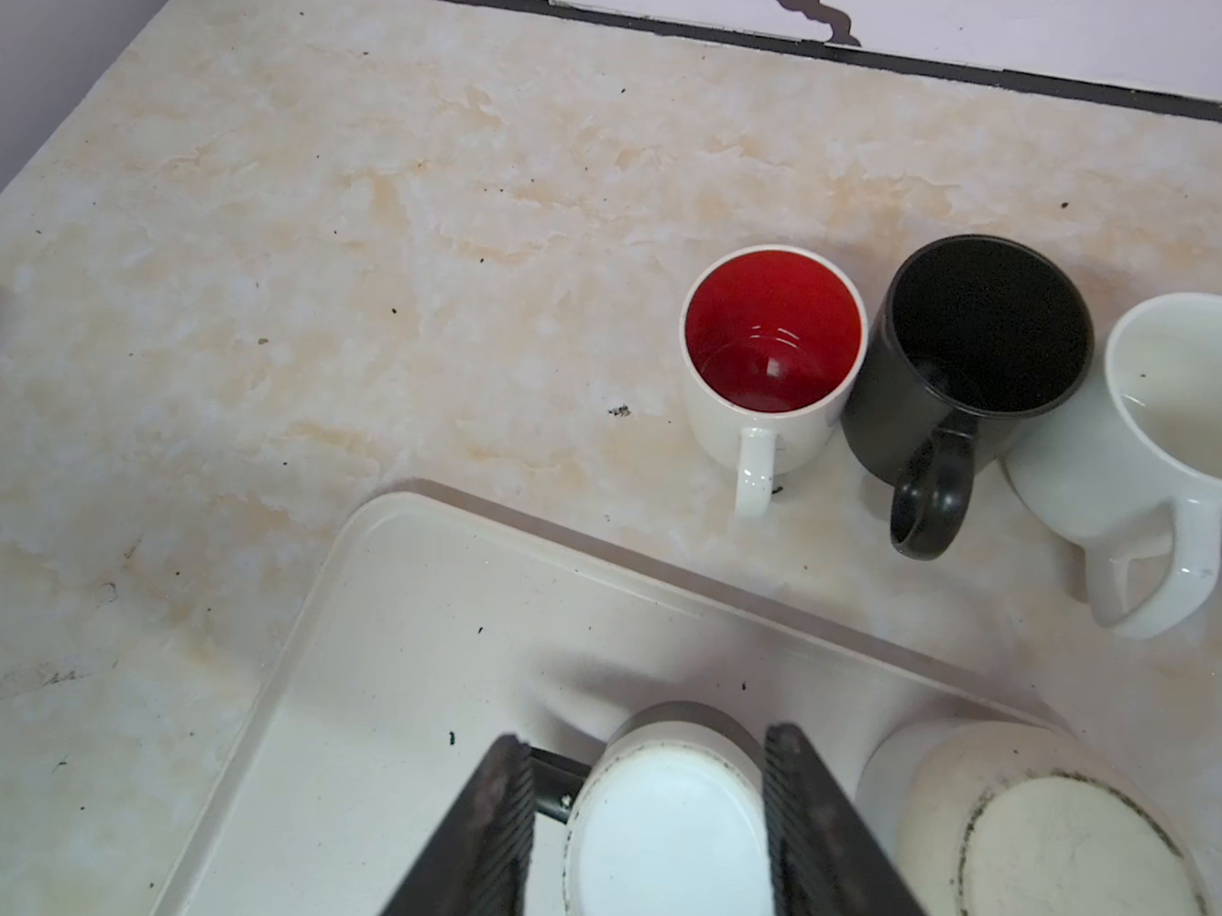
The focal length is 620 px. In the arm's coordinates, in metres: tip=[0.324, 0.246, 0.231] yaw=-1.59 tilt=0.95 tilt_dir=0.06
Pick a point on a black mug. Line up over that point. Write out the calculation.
Black mug: at (983, 336)
Spot straight below the gripper: (678, 754)
Error right in the picture ~ 0.151 m
Error up in the picture ~ 0.165 m
Picture right, in the arm's axes = (cos(yaw), sin(yaw)) = (cos(-1.59), sin(-1.59)) = (-0.019, -1.000)
Picture up, in the arm's axes = (-sin(yaw), cos(yaw)) = (1.000, -0.019)
Move = error right * picture right + error up * picture up = 0.151 * (-0.019, -1.000) + 0.165 * (1.000, -0.019) = (0.162, -0.154) m
Target = tip + move = (0.324, 0.246) + (0.162, -0.154) = (0.486, 0.092) m
Length of the move = sqrt(0.162**2 + (-0.154)**2) = 0.224 m
Lined up before the move (within 0.02 m)? 0.224 >= 0.02, so no
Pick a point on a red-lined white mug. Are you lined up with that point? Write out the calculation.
Red-lined white mug: at (775, 321)
Spot straight below the gripper: (678, 754)
Error right in the picture ~ 0.055 m
Error up in the picture ~ 0.188 m
Picture right, in the arm's axes = (cos(yaw), sin(yaw)) = (cos(-1.59), sin(-1.59)) = (-0.019, -1.000)
Picture up, in the arm's axes = (-sin(yaw), cos(yaw)) = (1.000, -0.019)
Move = error right * picture right + error up * picture up = 0.055 * (-0.019, -1.000) + 0.188 * (1.000, -0.019) = (0.187, -0.059) m
Target = tip + move = (0.324, 0.246) + (0.187, -0.059) = (0.511, 0.187) m
Length of the move = sqrt(0.187**2 + (-0.059)**2) = 0.196 m
Lined up (within 0.02 m)? 0.196 >= 0.02, so no
